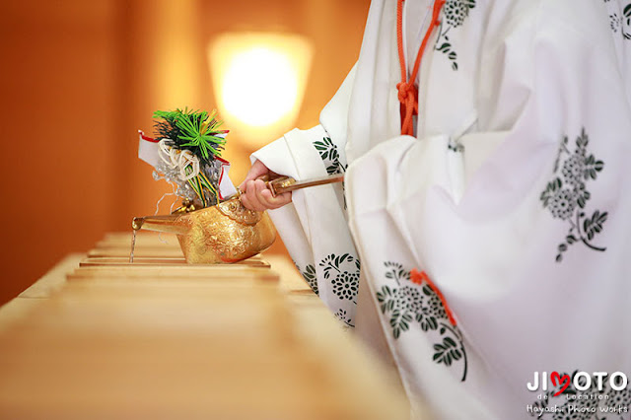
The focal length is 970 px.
Question: Distance of the ladle handle at pixel [300, 184] from the lens?
Answer: approximately 1.36 m

